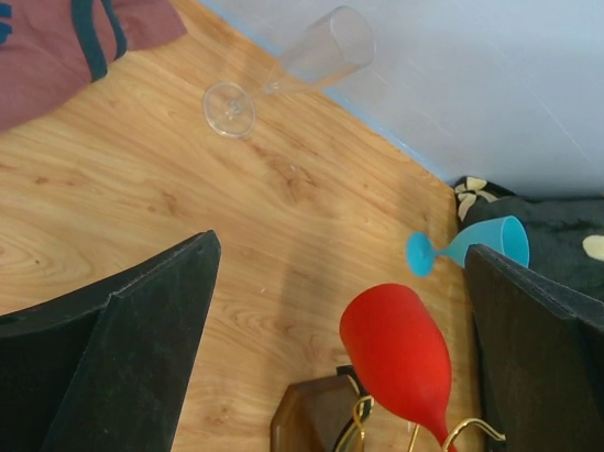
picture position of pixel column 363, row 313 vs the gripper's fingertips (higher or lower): lower
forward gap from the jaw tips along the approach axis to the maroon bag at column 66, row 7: 27 centimetres
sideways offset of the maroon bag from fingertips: left by 25 centimetres
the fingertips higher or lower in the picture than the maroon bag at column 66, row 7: lower
